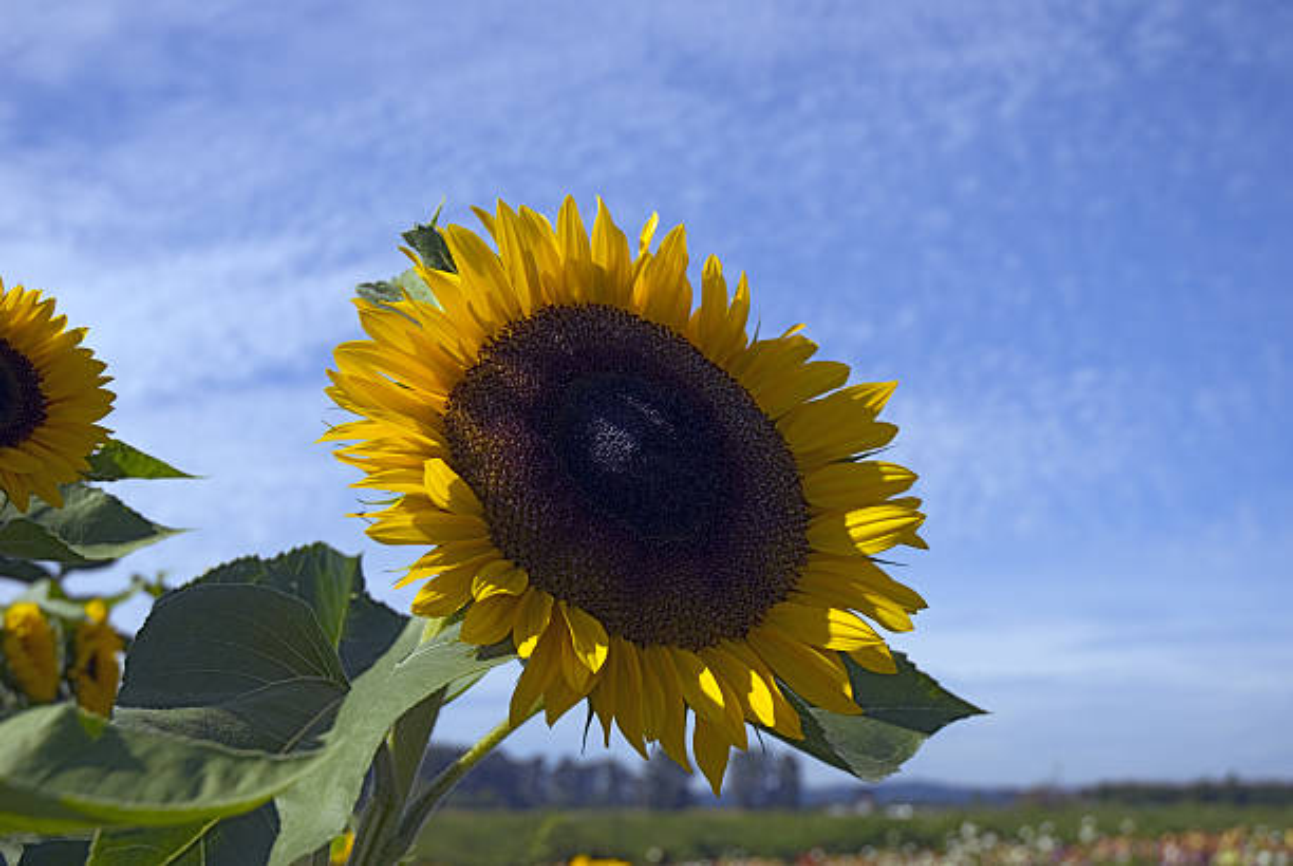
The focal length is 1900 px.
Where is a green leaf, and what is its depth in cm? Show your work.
Pixel: (233, 670)
Edge pixels: (127, 660), (345, 681)
Size in pixels = √((345 - 127)² + (681 - 660)²) = 219 px
True size ≈ 5.6 cm
Distance = focal length × true size / size in pixels = 1900 × 5.6 / 219 = 48.6 cm
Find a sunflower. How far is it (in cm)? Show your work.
Pixel: (630, 482)
Edge pixels: (360, 300), (892, 668)
Size in pixels = √((892 - 360)² + (668 - 300)²) = 647 px
True size ≈ 18.7 cm
Distance = focal length × true size / size in pixels = 1900 × 18.7 / 647 = 54.9 cm
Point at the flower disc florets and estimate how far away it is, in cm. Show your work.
Pixel: (630, 474)
Edge pixels: (486, 347), (778, 600)
Size in pixels = √((778 - 486)² + (600 - 347)²) = 386 px
True size ≈ 11.3 cm
Distance = focal length × true size / size in pixels = 1900 × 11.3 / 386 = 55.6 cm
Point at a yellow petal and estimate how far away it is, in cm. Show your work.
Pixel: (820, 626)
Edge pixels: (763, 615), (882, 641)
Size in pixels = √((882 - 763)² + (641 - 615)²) = 122 px
True size ≈ 3.4 cm
Distance = focal length × true size / size in pixels = 1900 × 3.4 / 122 = 53.0 cm
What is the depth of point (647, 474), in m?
0.561
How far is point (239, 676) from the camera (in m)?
0.484
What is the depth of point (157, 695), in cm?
47.5
